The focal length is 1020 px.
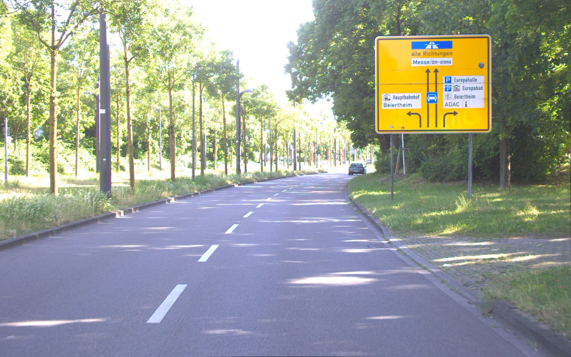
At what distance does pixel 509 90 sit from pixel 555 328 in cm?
2838

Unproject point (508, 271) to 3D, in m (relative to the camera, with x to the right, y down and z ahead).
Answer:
(3.07, 1.31, 13.92)

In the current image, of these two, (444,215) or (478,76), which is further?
(478,76)

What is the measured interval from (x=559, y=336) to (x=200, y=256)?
8.61m

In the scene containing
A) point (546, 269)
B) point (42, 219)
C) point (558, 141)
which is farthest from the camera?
point (558, 141)

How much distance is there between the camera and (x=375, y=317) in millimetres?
10131

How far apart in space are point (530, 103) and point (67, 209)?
18.2 m

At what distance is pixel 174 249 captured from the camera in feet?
56.9

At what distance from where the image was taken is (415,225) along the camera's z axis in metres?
22.0

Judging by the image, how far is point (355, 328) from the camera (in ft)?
31.1

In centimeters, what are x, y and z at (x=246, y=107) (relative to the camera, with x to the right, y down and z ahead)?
(-275, -493, 7485)

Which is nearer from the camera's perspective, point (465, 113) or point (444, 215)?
point (444, 215)

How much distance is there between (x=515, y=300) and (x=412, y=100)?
21.4 metres

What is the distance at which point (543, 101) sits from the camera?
3988cm

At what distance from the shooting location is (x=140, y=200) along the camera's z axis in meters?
31.6

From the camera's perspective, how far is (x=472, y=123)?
31.1m

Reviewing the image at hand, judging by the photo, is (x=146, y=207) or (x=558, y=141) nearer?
(x=146, y=207)

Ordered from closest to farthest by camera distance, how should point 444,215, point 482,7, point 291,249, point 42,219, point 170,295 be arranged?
point 170,295, point 291,249, point 42,219, point 444,215, point 482,7

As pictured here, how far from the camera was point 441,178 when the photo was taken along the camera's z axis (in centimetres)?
4164

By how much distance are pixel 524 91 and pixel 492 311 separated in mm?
30439

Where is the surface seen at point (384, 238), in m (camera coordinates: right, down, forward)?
(2.05, 1.28, 20.58)

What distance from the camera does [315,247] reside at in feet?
59.9

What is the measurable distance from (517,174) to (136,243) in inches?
821
